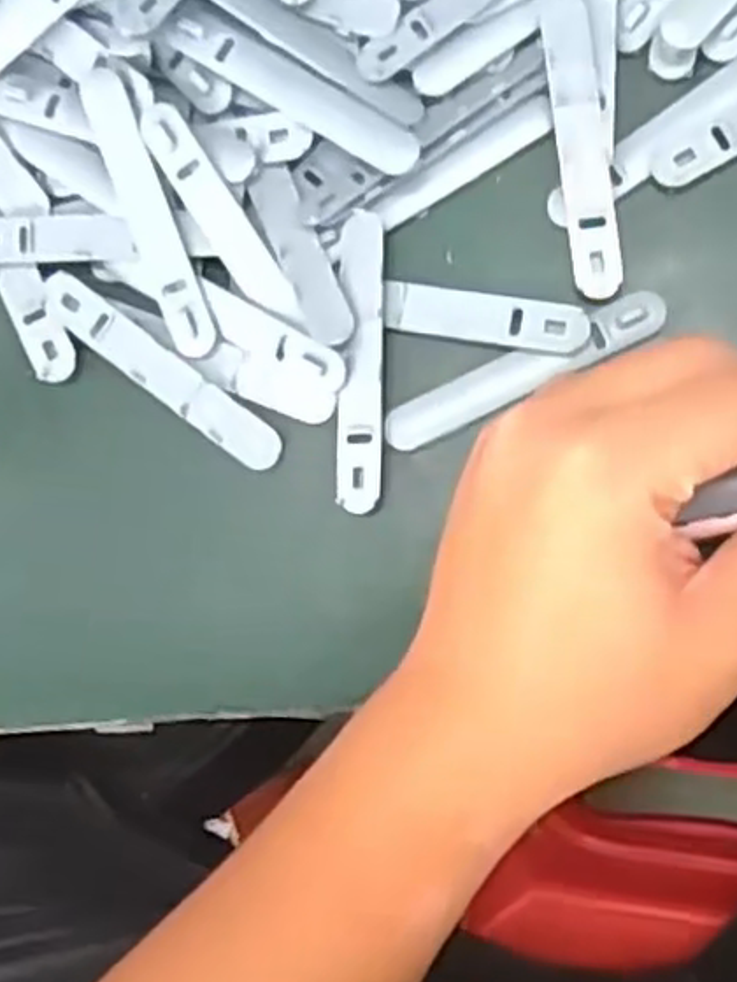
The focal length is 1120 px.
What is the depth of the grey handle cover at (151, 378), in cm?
36.6
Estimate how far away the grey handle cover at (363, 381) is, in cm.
35.8
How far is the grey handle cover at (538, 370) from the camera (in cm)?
35.1
